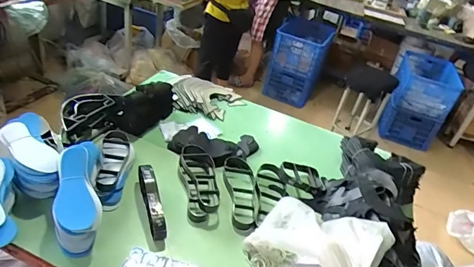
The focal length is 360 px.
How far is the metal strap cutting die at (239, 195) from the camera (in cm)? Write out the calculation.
Opposite edges: (234, 156), (250, 232)
Actual span ≈ 24.5 cm
Span in pixels = √((250 - 234)² + (232 - 156)²) = 78 px
Distance from the camera = focal length × actual span / span in pixels = 360 × 24.5 / 78 = 113.1 cm
